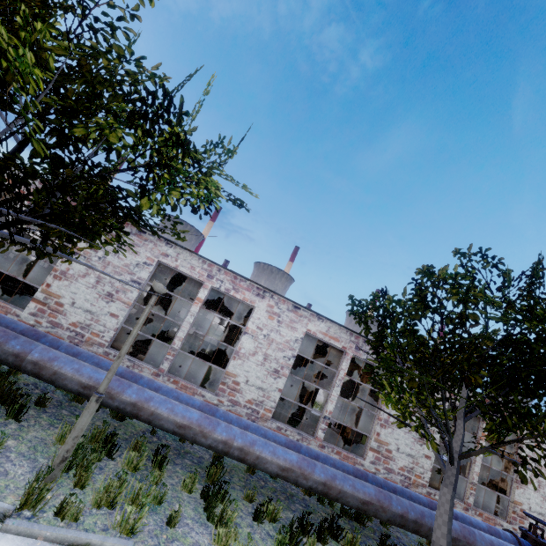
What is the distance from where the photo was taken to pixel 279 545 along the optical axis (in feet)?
15.4

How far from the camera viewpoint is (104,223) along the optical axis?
15.2ft

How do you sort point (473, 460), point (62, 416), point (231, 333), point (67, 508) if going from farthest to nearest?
1. point (231, 333)
2. point (473, 460)
3. point (62, 416)
4. point (67, 508)

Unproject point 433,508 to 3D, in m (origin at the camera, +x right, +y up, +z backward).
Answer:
(4.36, -6.40, -7.70)

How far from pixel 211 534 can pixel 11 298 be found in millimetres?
10490

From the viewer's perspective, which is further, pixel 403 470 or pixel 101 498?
pixel 403 470

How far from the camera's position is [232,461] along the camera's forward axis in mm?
7823

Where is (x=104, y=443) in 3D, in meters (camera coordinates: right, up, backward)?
(-3.29, -3.32, -5.50)

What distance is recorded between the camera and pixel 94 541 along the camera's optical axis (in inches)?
137

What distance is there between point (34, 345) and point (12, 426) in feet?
4.68

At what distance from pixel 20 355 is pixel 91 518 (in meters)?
3.29

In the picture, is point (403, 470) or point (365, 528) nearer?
point (365, 528)

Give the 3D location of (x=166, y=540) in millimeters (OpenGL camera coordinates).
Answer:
(-1576, -3937, -4166)

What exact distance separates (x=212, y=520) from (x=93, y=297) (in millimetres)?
7009

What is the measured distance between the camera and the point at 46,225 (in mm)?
4044

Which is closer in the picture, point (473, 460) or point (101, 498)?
point (101, 498)

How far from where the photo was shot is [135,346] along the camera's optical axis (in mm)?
17154

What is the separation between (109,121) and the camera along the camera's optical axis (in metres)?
4.10

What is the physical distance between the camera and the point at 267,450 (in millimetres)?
6111

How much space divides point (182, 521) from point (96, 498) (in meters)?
1.47

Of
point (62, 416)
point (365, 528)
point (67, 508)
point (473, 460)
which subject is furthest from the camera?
point (473, 460)

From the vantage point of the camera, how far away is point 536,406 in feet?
19.3

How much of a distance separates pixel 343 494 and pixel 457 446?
262 centimetres
